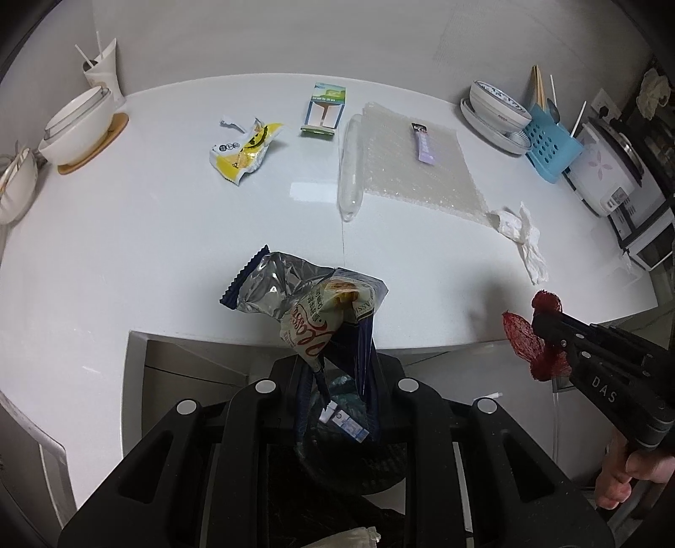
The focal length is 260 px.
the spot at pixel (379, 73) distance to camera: 43 cm.
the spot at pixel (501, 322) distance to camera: 24 cm.
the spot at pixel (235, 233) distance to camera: 24 cm.
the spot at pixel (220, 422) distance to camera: 6 cm.
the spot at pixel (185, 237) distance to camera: 23 cm.
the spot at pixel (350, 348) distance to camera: 10 cm.
